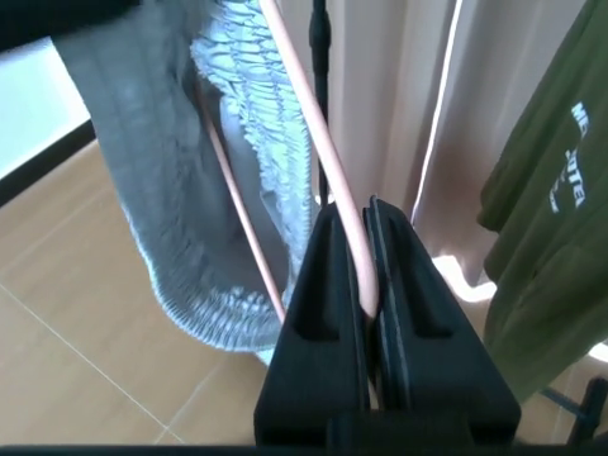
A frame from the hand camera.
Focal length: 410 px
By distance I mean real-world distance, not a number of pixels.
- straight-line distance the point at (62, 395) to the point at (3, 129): 0.99 meters
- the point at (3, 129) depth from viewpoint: 1.53 meters
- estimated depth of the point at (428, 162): 0.96 meters
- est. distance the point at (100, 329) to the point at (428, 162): 1.06 meters
